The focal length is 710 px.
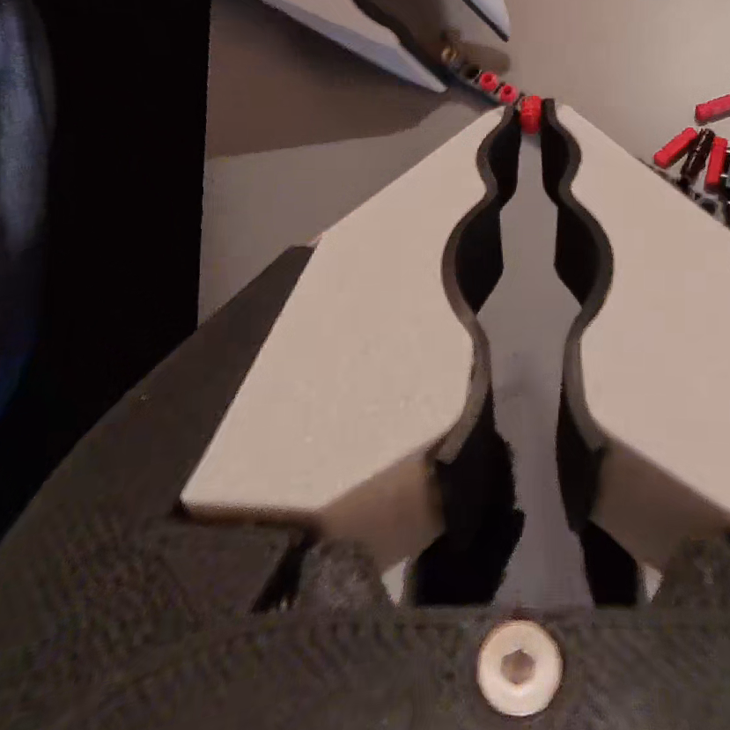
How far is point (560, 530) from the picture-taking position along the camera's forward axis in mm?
191

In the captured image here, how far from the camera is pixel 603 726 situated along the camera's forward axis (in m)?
0.05

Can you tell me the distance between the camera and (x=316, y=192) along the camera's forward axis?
0.776 ft

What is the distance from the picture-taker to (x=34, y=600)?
7.1 centimetres

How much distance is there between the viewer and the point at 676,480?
6.6 cm

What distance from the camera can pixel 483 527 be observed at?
0.653 ft

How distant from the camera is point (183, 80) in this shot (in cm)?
38.0

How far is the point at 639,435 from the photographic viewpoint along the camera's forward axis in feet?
0.23
